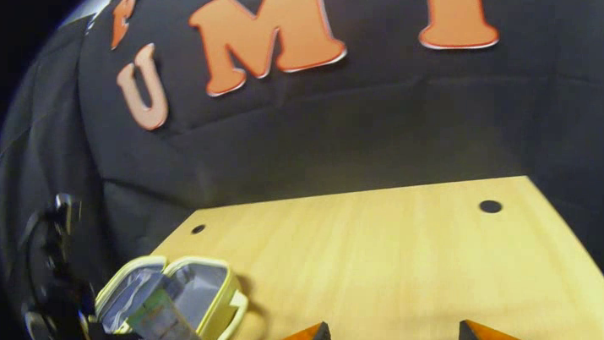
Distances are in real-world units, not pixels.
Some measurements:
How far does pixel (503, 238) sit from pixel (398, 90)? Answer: around 411 mm
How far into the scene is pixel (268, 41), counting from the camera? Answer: around 563 mm
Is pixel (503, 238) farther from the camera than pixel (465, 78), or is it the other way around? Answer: pixel (465, 78)
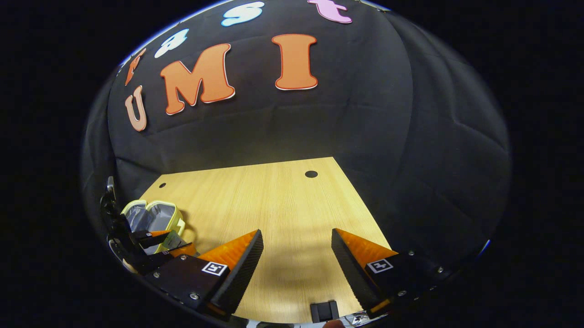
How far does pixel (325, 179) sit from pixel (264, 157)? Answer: around 321 mm
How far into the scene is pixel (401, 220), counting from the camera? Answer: around 609 mm
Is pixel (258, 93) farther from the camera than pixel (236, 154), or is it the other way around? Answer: pixel (236, 154)
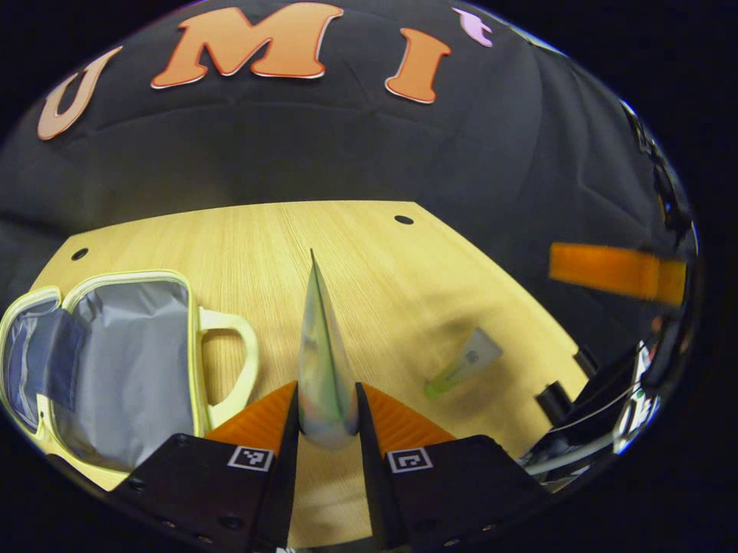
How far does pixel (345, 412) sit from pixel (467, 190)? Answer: around 869 mm
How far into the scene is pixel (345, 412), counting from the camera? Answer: around 97 mm
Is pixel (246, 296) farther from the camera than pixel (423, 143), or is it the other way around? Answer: pixel (423, 143)
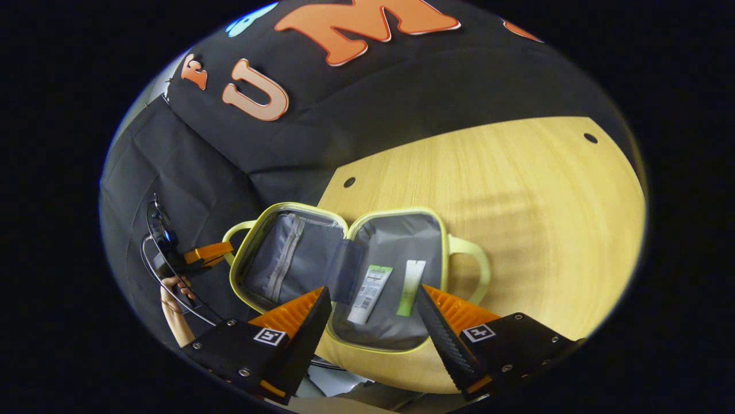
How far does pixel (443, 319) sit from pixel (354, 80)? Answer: around 557 mm
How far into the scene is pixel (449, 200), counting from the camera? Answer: around 383 mm
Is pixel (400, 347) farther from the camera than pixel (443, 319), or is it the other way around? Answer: pixel (400, 347)
